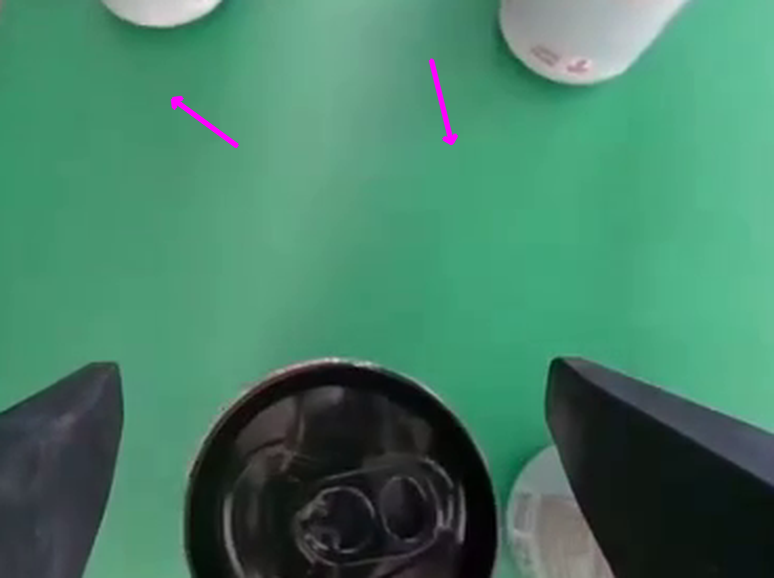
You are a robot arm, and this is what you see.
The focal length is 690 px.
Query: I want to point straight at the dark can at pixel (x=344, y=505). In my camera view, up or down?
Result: down
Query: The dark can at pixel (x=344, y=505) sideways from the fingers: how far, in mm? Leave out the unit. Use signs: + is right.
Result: -1
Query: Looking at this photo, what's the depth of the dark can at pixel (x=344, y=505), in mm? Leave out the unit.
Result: 116
